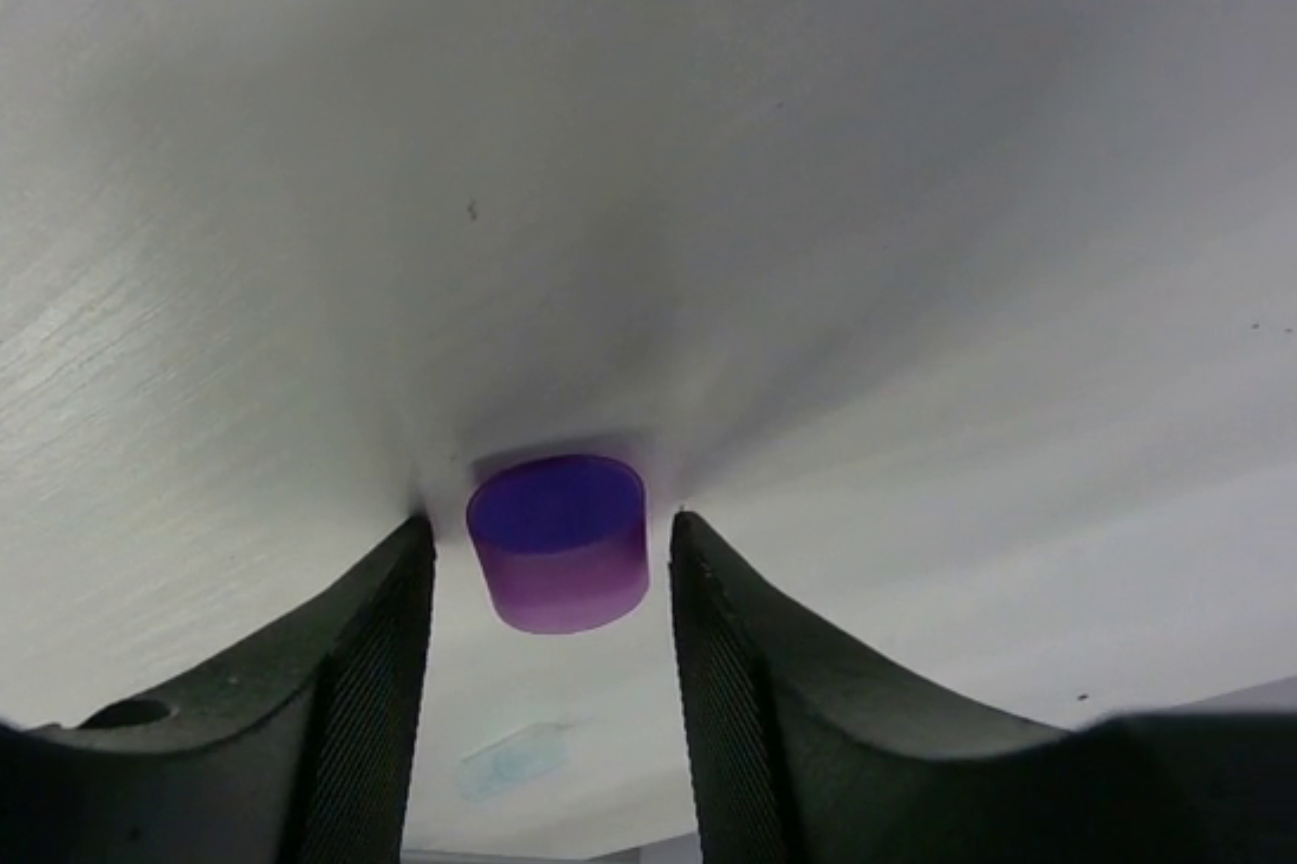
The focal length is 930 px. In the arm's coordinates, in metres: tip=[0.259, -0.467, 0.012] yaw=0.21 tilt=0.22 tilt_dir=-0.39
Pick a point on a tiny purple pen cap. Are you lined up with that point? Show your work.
Tiny purple pen cap: pixel (557, 521)
Going straight down, the gripper lands at: (542, 521)
Error right in the image: about 0.001 m
Error up in the image: about 0.017 m
Image right, in the arm's axes = (cos(yaw), sin(yaw)) = (cos(0.21), sin(0.21)) = (0.978, 0.208)
Image up, in the arm's axes = (-sin(yaw), cos(yaw)) = (-0.208, 0.978)
Move = error right * image right + error up * image up = 0.001 * (0.978, 0.208) + 0.017 * (-0.208, 0.978) = (-0.003, 0.017) m
Target = tip + move = (0.259, -0.467) + (-0.003, 0.017) = (0.256, -0.450) m
Distance to move = sqrt((-0.003)^2 + 0.017^2) = 0.017 m
Lined up (within 0.02 m)? 0.017 < 0.02, so yes
